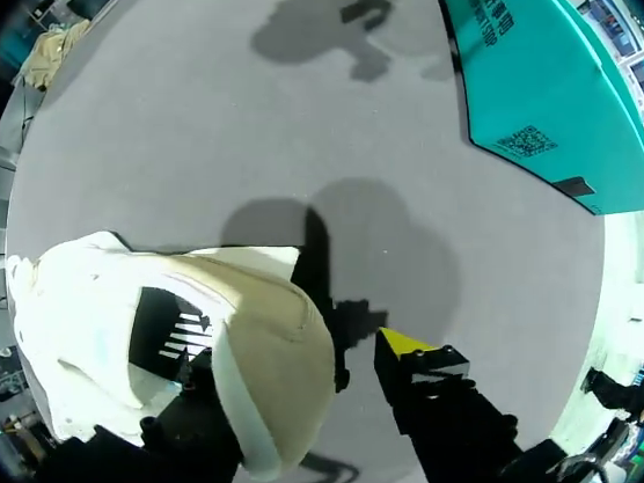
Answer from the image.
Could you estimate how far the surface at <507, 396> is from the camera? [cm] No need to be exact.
17 centimetres.
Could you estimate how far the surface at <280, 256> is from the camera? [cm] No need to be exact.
15 centimetres.
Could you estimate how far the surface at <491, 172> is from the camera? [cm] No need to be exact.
17 centimetres.
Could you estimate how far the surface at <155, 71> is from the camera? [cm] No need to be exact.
15 centimetres.
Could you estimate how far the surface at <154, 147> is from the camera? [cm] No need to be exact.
15 centimetres.
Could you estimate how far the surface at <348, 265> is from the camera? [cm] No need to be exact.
16 centimetres.
